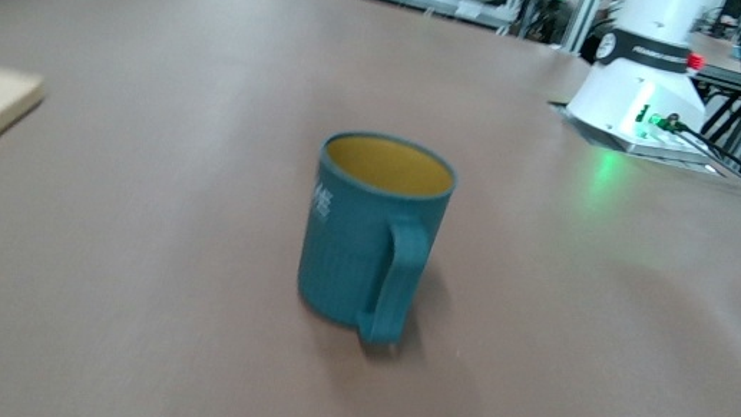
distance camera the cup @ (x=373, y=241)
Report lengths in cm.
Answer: About 29.9 cm
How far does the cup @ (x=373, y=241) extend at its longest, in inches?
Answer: About 4.6 in
